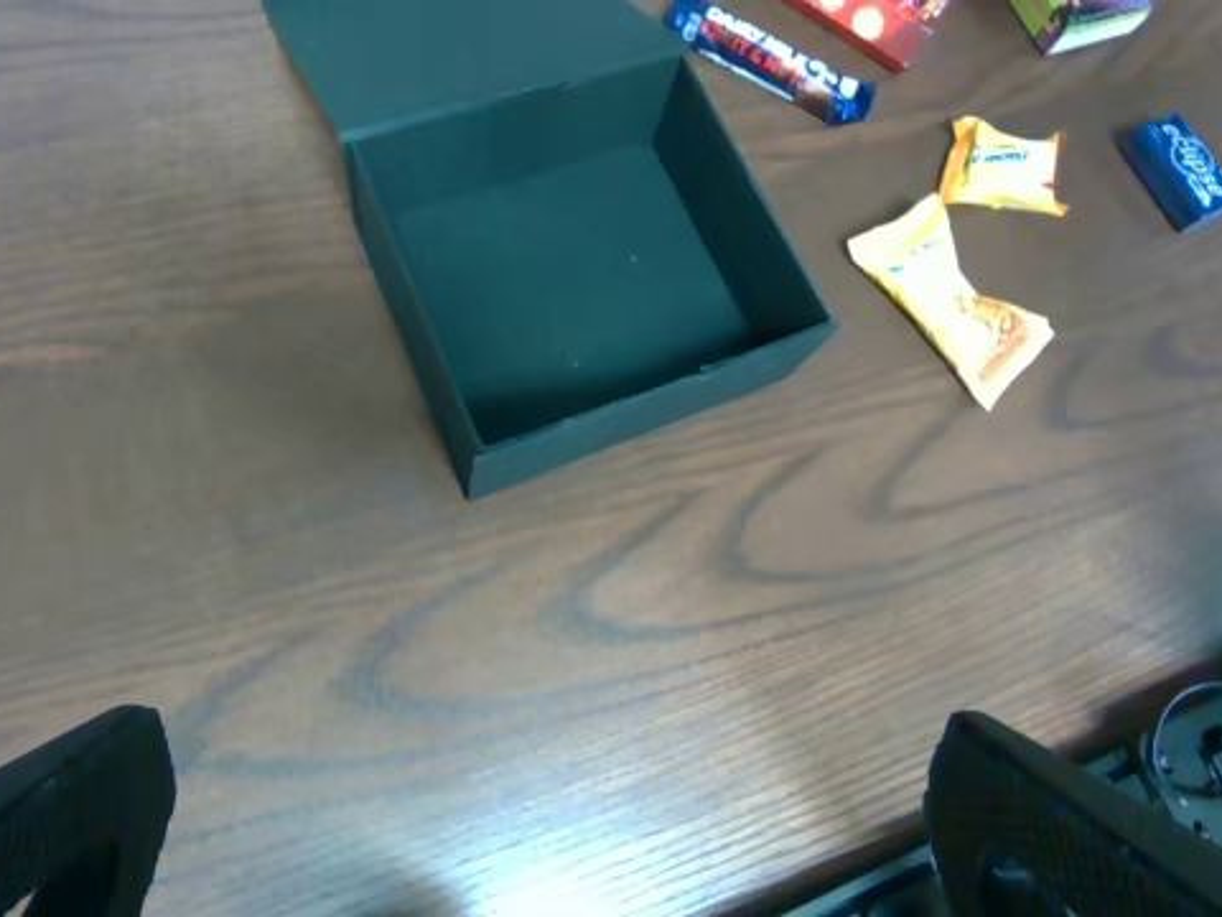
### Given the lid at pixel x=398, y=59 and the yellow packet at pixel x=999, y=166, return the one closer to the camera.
lid

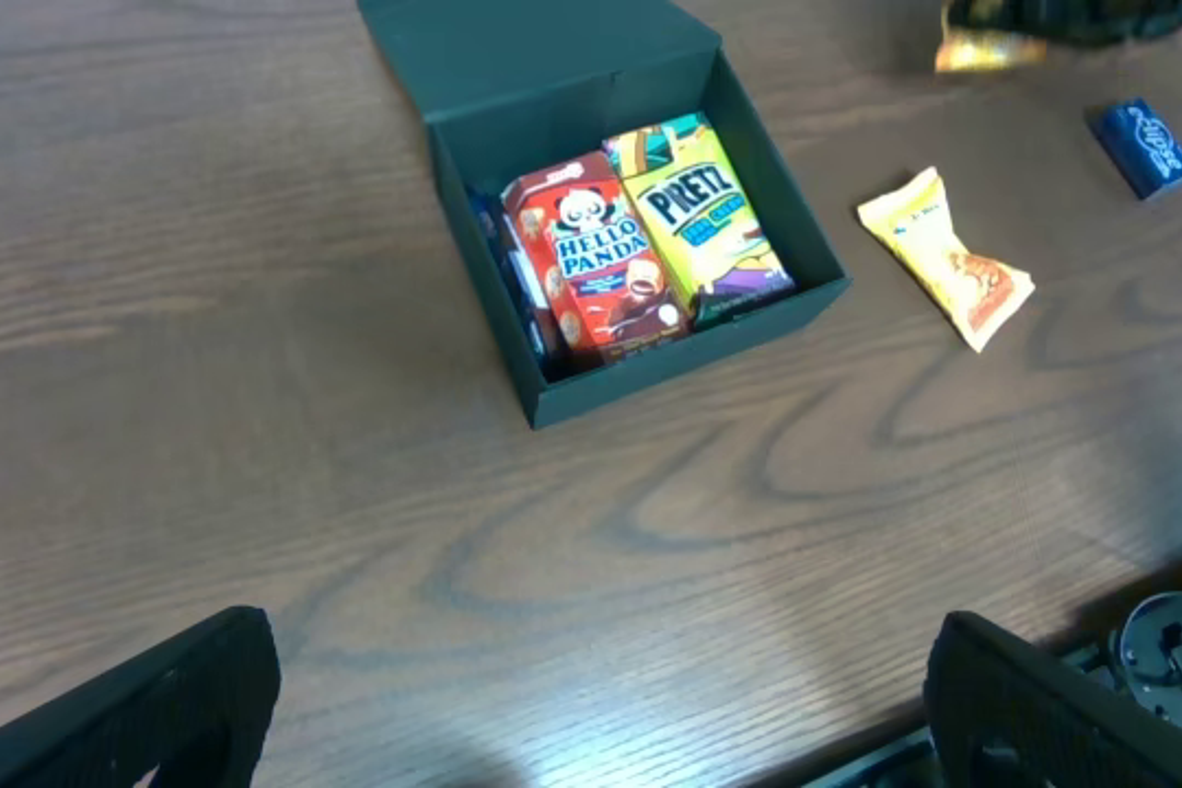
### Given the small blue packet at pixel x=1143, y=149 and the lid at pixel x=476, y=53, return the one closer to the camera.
lid

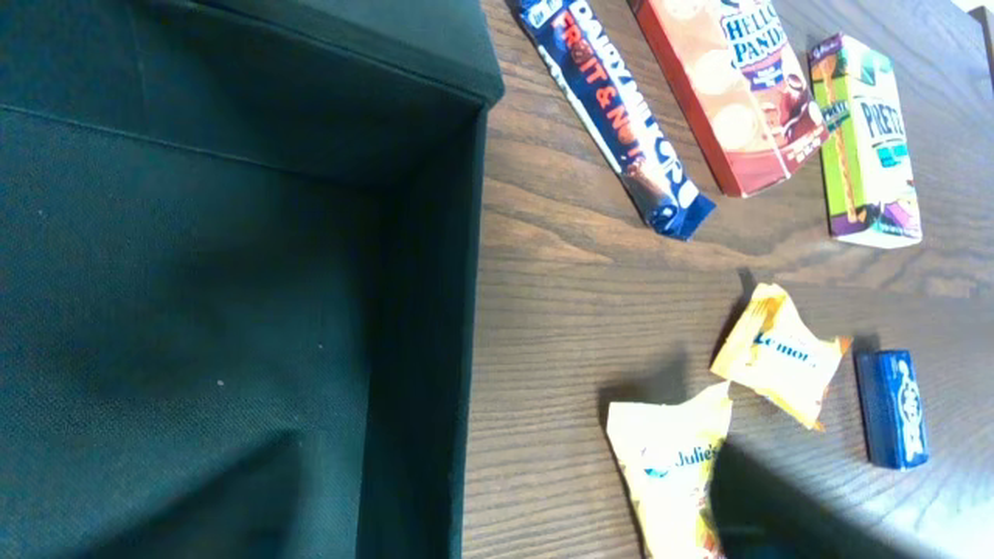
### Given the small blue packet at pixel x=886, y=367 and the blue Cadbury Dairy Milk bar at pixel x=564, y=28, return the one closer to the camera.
blue Cadbury Dairy Milk bar

